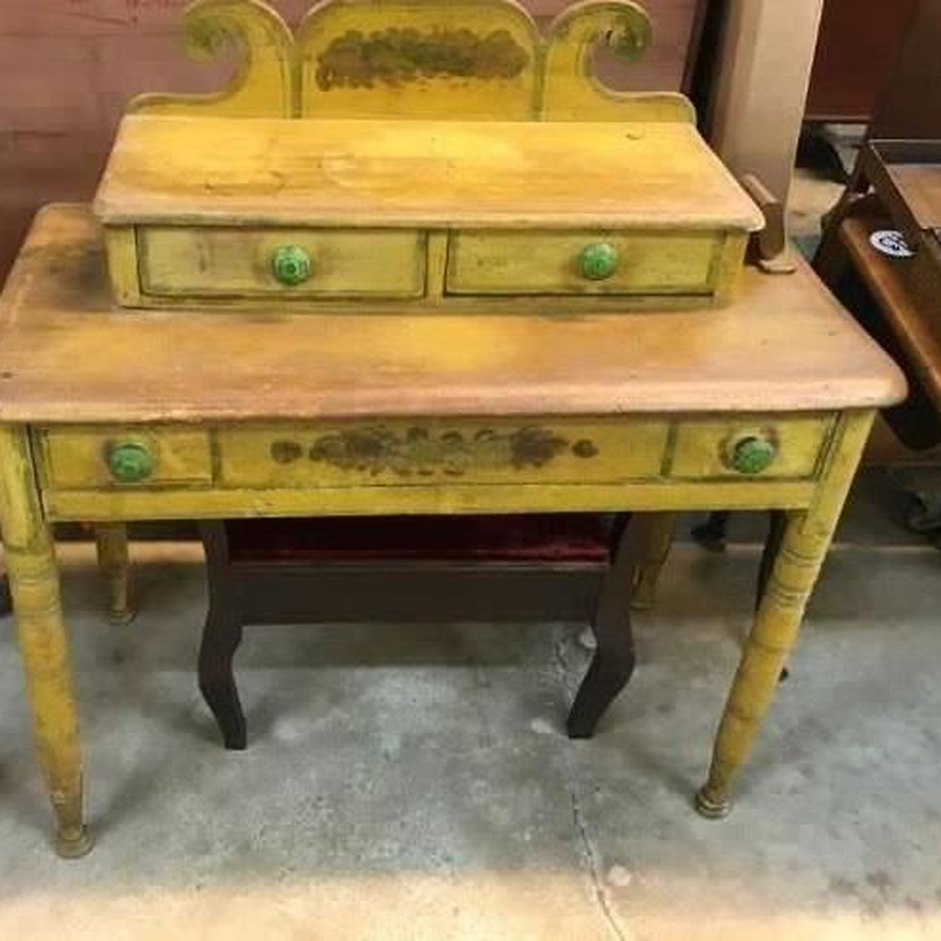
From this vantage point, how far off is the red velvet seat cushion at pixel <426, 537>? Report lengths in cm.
193.9 cm
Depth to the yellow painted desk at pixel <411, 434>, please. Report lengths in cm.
163.5 cm
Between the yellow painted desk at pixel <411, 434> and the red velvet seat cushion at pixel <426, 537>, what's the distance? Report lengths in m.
0.325 m
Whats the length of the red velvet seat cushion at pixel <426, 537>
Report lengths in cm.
42.4 cm
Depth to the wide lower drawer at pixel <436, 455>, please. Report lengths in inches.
64.9 in
